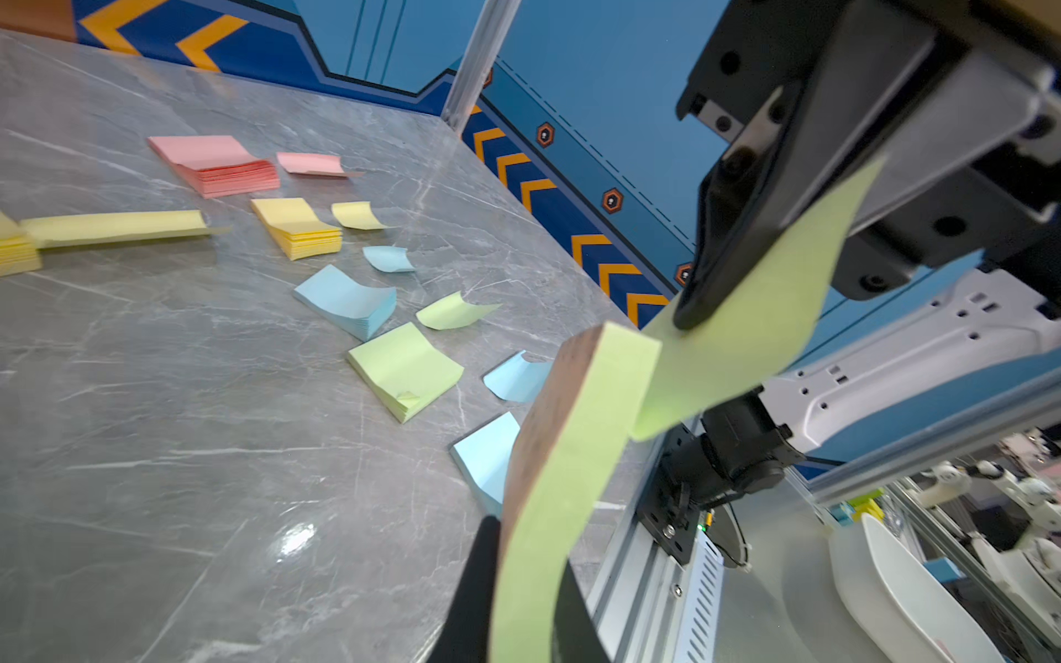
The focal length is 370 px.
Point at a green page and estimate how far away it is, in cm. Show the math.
Location: (406, 371)
Edges: (381, 335), (434, 399)
Span in pixels = sqrt((434 - 381)**2 + (399 - 335)**2) = 83 px
Real span ~ 7.7 cm
Distance from the camera = focal length * real span / span in pixels = 370 * 7.7 / 83 = 34.3 cm
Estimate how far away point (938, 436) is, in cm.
56.1
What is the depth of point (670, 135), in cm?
65.5
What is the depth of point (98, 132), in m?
0.329
